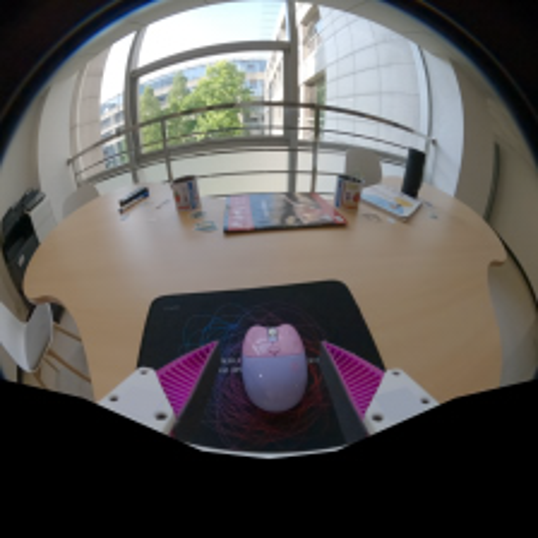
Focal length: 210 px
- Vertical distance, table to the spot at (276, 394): 3.5 cm
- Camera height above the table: 22.5 cm
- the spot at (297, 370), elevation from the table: 4.0 cm
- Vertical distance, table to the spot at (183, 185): 7.4 cm
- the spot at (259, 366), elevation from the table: 4.1 cm
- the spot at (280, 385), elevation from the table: 3.9 cm
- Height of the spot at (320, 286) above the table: 0.0 cm
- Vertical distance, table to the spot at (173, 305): 0.0 cm
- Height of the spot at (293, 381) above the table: 3.9 cm
